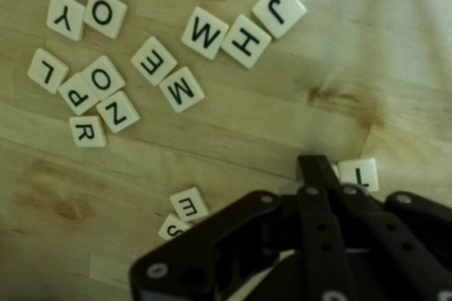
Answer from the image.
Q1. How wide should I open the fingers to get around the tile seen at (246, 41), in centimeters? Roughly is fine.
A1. 2 cm.

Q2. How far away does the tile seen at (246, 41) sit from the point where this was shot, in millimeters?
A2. 156 mm.

